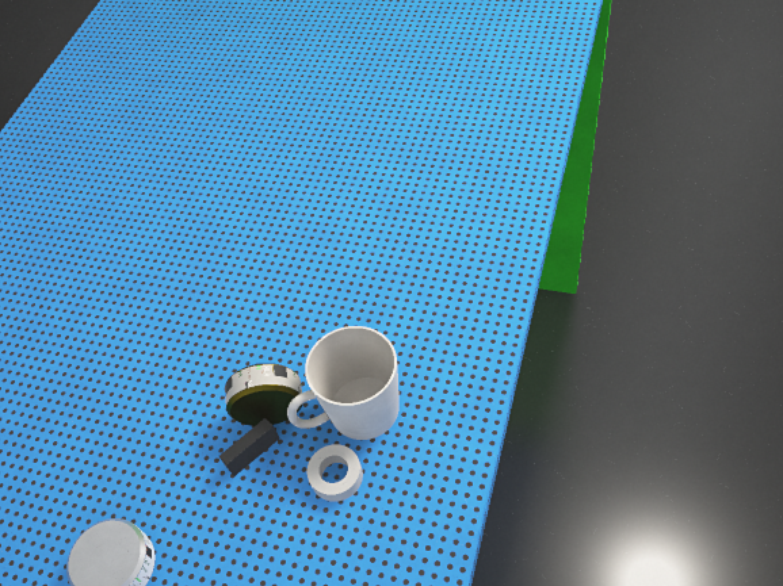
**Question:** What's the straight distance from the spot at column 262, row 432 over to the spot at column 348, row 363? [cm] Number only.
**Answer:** 12

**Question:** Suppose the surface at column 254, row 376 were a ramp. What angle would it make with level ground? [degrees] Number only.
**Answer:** 0

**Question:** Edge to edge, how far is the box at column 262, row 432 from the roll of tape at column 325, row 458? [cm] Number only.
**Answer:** 5

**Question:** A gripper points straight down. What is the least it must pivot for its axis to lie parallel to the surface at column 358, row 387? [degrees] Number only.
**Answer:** 89

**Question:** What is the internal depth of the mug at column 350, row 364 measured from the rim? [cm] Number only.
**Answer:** 9

